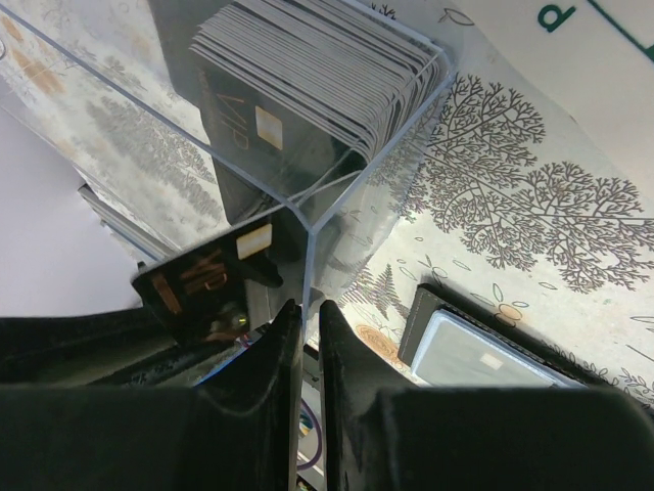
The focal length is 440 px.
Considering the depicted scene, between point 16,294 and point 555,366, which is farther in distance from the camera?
point 16,294

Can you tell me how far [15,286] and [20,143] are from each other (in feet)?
0.74

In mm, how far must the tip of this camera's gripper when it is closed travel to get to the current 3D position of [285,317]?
28

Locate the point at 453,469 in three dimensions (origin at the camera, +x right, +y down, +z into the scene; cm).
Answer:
(0.9, 1.5, 3.0)

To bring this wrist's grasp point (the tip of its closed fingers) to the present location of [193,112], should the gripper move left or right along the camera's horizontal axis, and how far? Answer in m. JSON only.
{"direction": "left", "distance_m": 0.063}

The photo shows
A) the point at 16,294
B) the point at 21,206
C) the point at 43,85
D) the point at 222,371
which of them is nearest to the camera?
the point at 222,371

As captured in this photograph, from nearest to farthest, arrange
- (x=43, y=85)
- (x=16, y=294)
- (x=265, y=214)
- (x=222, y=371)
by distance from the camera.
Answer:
(x=222, y=371) < (x=265, y=214) < (x=43, y=85) < (x=16, y=294)

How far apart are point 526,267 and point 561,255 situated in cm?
1.6

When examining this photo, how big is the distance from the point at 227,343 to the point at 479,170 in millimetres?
92

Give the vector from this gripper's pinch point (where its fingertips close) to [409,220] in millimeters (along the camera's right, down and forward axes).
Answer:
(38, -30, 28)

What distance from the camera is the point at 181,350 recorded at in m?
0.12

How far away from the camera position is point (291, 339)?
0.11m

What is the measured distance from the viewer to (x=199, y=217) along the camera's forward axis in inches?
14.06

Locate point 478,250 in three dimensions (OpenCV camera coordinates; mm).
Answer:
(55, 2, 163)

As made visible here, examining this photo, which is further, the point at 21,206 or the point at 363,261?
the point at 21,206

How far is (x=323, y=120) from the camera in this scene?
0.328 ft

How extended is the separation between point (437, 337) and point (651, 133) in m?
0.14

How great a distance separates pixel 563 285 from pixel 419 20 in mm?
96

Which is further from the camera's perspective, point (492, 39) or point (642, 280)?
point (642, 280)

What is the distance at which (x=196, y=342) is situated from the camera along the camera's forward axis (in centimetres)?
12.7

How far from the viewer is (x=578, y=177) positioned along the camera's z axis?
0.12 meters

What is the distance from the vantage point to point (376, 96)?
10.2 cm

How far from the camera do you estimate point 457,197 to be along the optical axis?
150 millimetres

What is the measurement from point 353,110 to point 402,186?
62 mm

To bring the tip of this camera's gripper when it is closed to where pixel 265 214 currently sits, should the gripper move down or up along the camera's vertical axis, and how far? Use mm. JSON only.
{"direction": "up", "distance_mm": 28}

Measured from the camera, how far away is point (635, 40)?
85mm

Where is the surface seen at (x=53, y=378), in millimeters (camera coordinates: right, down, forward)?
(-68, 33, 107)
